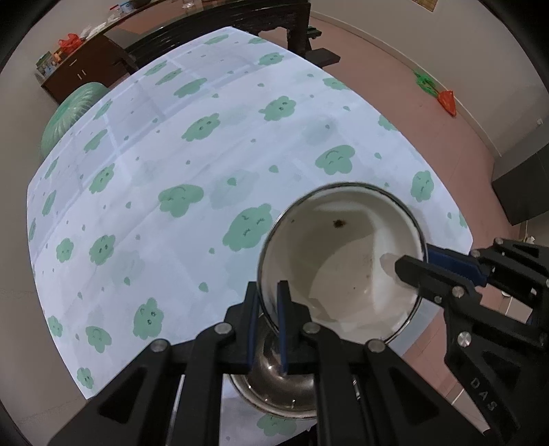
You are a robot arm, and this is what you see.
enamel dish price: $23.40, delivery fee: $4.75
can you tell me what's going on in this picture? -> black gripper parts are around a round white dish with a dark rim, above a shiny metal bowl at the edge of a white table with a green pattern.
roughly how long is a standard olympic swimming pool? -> an olympic swimming pool is 50 metres long.
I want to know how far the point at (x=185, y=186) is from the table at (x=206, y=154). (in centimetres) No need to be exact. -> about 6 centimetres
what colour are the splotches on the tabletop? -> light green
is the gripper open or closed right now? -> mostly closed
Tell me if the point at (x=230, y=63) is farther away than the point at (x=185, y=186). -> yes
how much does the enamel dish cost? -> $23.40
